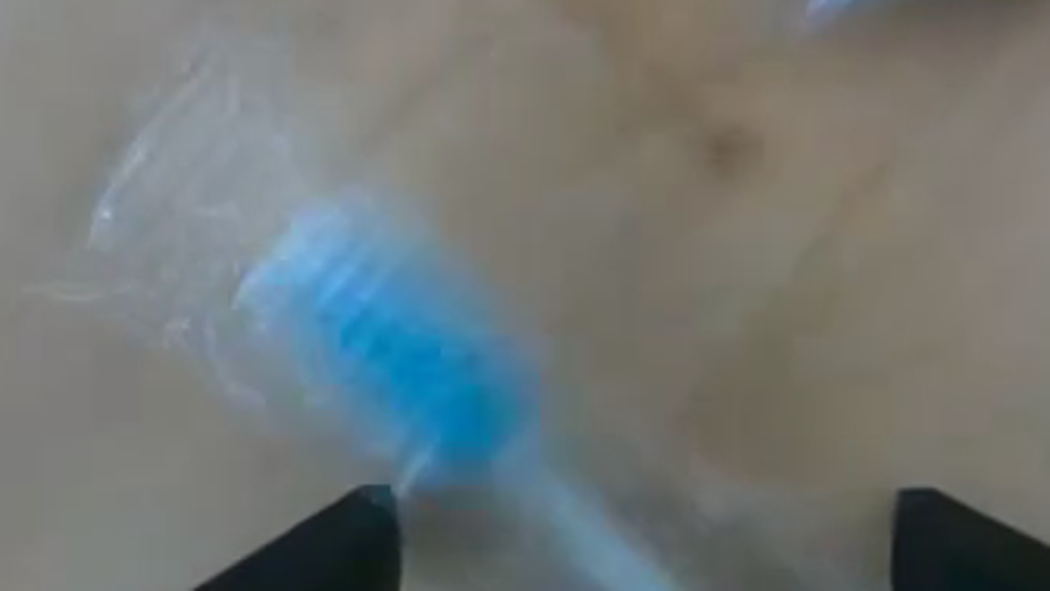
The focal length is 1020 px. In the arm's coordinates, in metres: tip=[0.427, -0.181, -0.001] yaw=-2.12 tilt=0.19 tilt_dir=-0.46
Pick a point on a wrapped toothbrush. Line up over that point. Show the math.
Wrapped toothbrush: at (476, 461)
Where the gripper would land: (642, 531)
Offset right in the picture ≈ -0.016 m
Offset up in the picture ≈ 0.013 m
Picture right, in the arm's axes = (cos(yaw), sin(yaw)) = (cos(-2.12), sin(-2.12)) = (-0.522, -0.853)
Picture up, in the arm's axes = (-sin(yaw), cos(yaw)) = (0.853, -0.522)
Move = offset right * picture right + offset up * picture up = -0.016 * (-0.522, -0.853) + 0.013 * (0.853, -0.522) = (0.019, 0.007) m
New position = tip + move = (0.427, -0.181) + (0.019, 0.007) = (0.446, -0.174) m
Length of the move = sqrt(0.019^2 + 0.007^2) = 0.02025 m
Lined up before the move (within 0.02 m)? 0.02025 >= 0.02, so no
